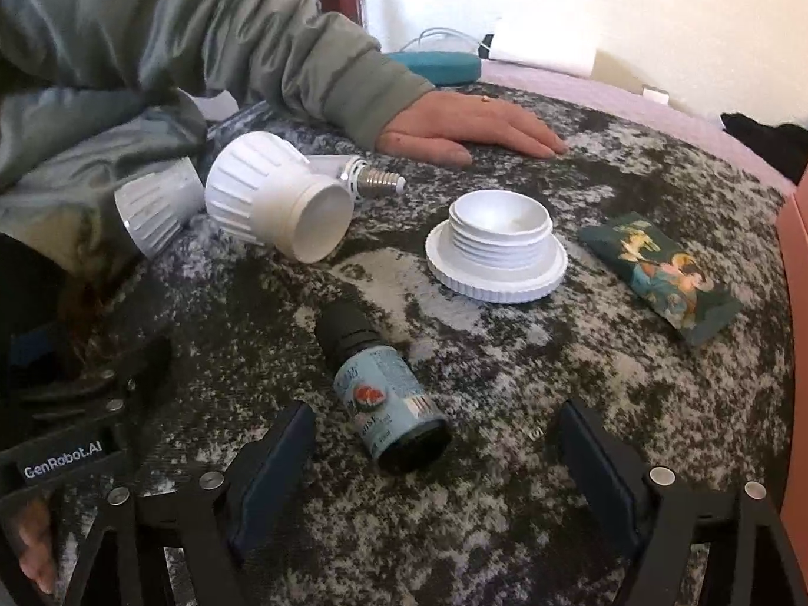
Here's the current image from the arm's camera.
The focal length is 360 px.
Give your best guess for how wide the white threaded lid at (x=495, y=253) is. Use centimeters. 6.2
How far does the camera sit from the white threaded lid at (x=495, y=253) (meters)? 0.140
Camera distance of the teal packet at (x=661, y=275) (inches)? 5.8
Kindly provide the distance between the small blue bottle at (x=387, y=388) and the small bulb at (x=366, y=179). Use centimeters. 11.9
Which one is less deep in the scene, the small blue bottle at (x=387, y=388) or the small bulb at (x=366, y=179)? small blue bottle
